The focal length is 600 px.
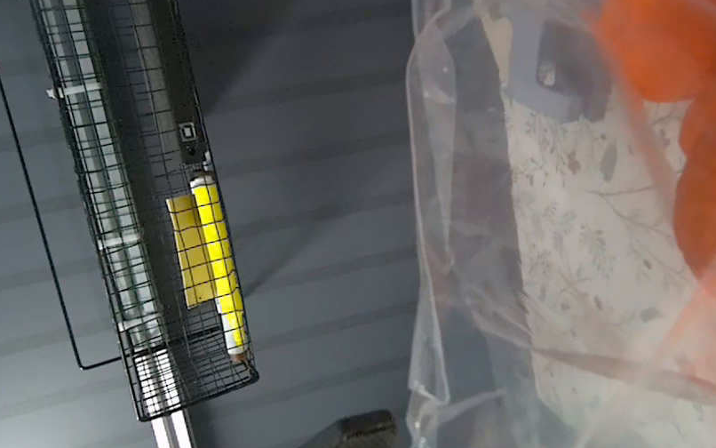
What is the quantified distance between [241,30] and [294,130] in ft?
0.310

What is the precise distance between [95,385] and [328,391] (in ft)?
0.736

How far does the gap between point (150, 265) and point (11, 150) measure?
0.483 ft

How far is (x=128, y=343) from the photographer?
55.8cm

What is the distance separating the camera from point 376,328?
0.630 metres

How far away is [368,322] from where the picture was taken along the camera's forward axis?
628mm

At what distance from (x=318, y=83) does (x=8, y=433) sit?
0.425m

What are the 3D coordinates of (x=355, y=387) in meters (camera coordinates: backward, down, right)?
(-0.636, 0.165, -0.001)

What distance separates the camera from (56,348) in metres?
0.581

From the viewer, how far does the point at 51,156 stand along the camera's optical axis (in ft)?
1.833

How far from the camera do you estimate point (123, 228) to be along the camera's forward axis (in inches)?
21.76

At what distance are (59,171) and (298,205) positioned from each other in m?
0.210

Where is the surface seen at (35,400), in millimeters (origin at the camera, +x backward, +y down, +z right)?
(-584, 157, -302)

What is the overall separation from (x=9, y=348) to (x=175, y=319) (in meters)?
0.154

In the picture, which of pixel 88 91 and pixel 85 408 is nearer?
pixel 88 91

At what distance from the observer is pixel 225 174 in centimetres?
58.7

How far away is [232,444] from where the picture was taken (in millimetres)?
623

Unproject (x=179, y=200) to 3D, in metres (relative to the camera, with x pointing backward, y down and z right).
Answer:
(-0.433, -0.014, -0.123)

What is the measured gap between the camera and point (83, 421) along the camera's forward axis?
1.943ft
